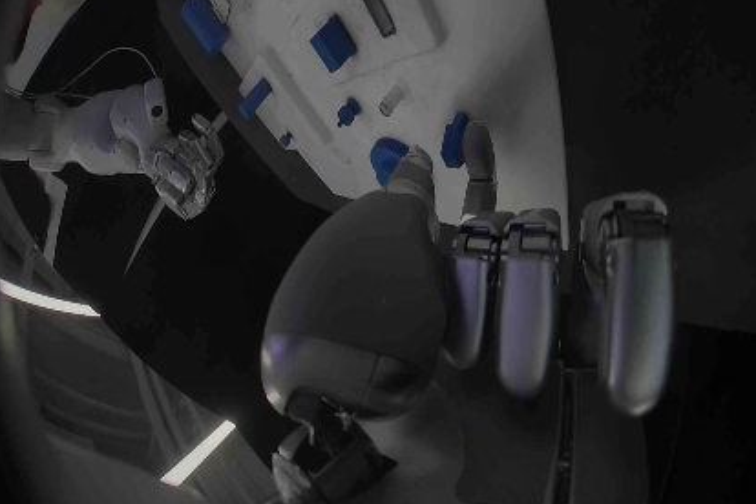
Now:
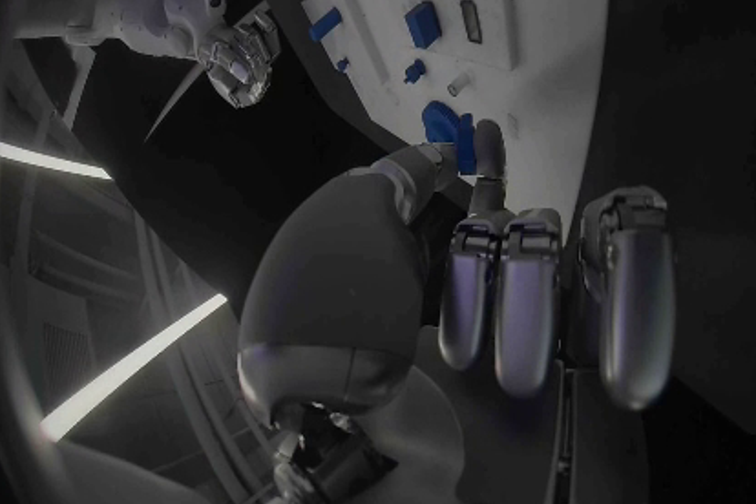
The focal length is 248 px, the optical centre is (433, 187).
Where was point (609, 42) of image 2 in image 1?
out of view
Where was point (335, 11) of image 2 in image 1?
[263, 82]
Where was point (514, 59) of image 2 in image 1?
[436, 30]
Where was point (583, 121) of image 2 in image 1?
[542, 66]
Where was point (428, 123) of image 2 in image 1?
[378, 166]
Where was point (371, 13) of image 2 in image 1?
[295, 68]
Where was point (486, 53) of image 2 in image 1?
[405, 41]
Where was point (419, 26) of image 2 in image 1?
[327, 47]
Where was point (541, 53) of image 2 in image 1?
[465, 6]
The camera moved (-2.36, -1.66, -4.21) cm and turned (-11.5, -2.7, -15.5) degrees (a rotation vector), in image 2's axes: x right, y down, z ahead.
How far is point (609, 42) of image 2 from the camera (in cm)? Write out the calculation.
Same point in image 1: out of view, so can't triangulate
Depth by eye ≈ 9.8 cm
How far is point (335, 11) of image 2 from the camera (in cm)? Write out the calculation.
Same point in image 1: (263, 82)
Lens distortion: too large to triangulate
Depth by eye ≈ 23.7 cm
